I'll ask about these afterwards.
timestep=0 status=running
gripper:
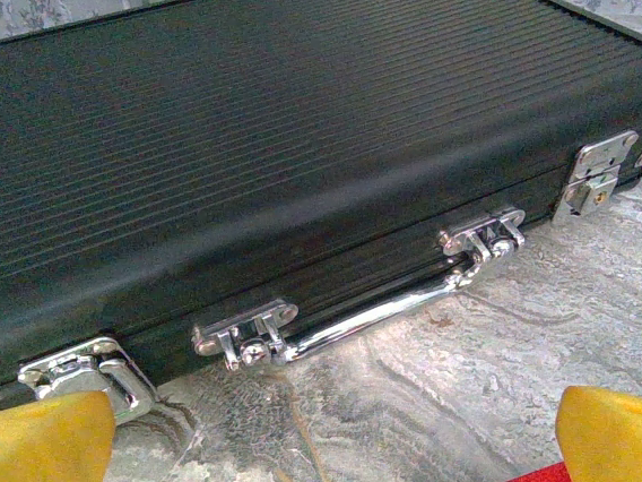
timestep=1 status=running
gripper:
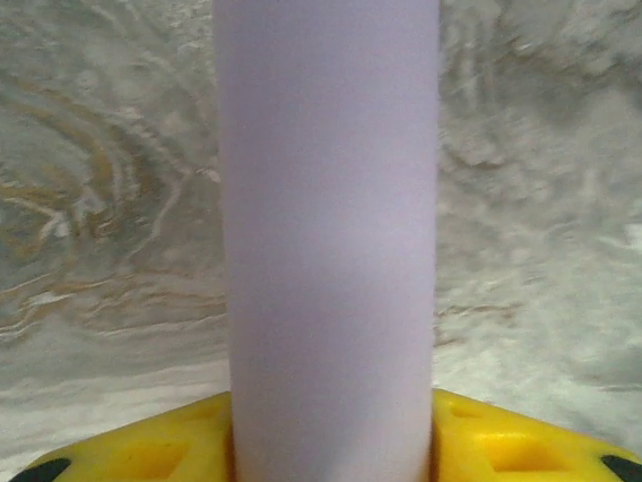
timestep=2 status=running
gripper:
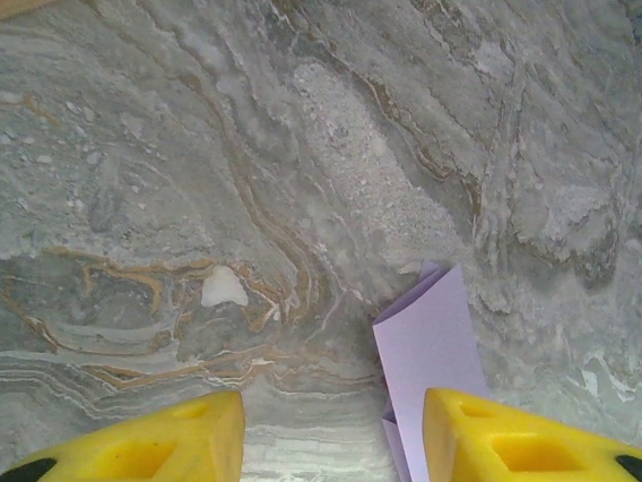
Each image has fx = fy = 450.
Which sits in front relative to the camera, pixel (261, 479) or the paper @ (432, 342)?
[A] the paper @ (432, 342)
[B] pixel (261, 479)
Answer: [B]
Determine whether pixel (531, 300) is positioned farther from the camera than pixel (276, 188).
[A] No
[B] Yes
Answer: [B]
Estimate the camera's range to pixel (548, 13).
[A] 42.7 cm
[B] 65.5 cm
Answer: [A]
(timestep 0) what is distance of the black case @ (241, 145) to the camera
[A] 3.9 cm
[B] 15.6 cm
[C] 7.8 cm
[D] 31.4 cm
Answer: [B]
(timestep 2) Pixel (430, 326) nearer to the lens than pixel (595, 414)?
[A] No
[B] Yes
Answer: [B]
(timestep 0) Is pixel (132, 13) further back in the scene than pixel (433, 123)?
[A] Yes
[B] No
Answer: [A]
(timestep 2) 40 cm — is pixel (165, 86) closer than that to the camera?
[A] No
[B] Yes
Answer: [B]
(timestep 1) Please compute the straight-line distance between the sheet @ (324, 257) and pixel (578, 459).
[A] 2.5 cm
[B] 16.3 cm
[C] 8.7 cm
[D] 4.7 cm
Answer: [D]
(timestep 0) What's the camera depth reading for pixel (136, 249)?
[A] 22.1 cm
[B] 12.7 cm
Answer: [B]
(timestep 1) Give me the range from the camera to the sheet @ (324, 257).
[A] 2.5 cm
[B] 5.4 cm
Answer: [B]
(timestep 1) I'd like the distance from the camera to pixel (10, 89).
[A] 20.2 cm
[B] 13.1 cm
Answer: [B]
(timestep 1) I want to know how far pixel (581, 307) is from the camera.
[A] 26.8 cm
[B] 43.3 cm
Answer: [A]
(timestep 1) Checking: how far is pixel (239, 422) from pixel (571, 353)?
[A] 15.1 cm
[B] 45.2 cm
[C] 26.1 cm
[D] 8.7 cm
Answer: [C]
